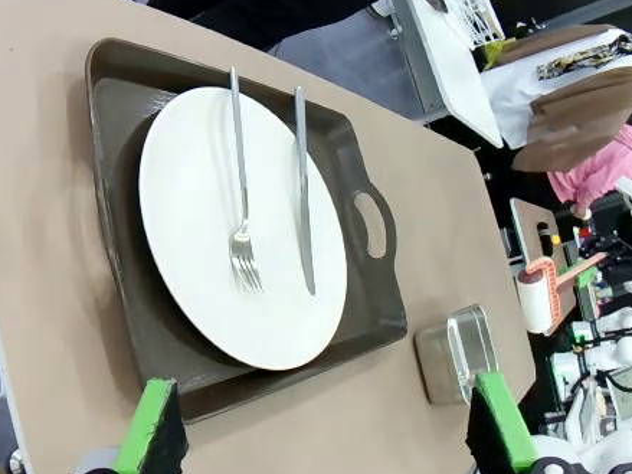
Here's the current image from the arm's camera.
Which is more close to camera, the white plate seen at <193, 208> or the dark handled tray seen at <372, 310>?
white plate

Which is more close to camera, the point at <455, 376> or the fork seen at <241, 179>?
fork seen at <241, 179>

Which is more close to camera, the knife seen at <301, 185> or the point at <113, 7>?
point at <113, 7>

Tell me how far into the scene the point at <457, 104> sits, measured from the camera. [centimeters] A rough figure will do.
137

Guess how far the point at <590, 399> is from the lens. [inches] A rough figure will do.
92

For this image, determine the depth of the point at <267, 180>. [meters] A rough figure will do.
0.49

